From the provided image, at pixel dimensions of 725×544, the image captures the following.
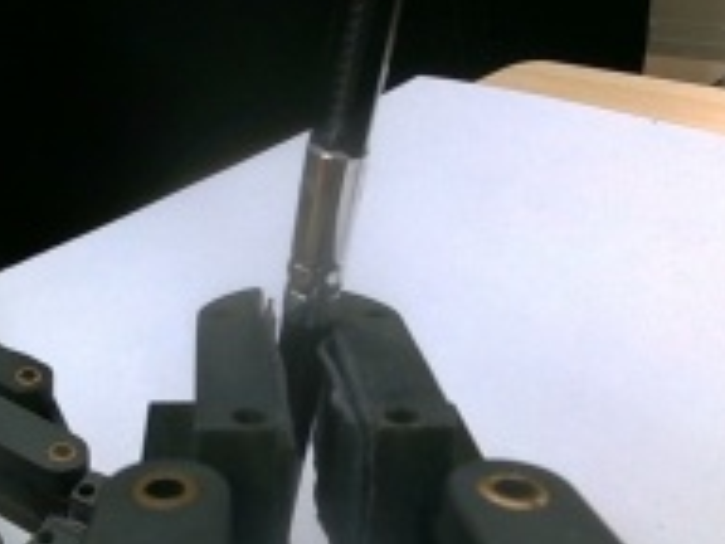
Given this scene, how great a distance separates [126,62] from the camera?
99.1 centimetres

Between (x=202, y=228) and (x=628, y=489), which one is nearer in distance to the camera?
(x=628, y=489)

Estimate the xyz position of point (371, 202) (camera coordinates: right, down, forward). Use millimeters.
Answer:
(3, -38, 465)

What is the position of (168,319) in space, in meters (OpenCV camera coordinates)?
(-0.097, 0.023, 0.399)

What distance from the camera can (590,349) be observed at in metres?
0.329

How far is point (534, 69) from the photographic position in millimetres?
663

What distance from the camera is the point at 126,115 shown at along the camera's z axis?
3.318ft

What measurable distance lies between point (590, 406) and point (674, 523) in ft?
0.181

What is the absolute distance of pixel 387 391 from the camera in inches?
3.22

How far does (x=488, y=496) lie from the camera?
7.1 cm

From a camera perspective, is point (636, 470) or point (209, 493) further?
point (636, 470)

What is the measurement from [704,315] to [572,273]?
0.056 meters

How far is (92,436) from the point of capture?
1.075 ft

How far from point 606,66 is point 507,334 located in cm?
113.1

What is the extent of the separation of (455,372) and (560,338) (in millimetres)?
44

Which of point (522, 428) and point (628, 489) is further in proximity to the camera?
point (522, 428)

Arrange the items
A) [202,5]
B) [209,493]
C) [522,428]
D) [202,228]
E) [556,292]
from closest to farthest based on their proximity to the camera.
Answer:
[209,493]
[522,428]
[556,292]
[202,228]
[202,5]

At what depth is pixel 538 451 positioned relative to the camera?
0.286 meters

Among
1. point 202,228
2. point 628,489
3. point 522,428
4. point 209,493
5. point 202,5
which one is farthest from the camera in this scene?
point 202,5

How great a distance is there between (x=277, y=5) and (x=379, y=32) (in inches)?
42.85

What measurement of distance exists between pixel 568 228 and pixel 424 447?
0.343 metres

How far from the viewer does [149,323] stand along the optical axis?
15.63 inches

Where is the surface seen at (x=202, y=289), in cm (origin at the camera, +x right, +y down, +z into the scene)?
(-8.3, 0.9, 41.7)
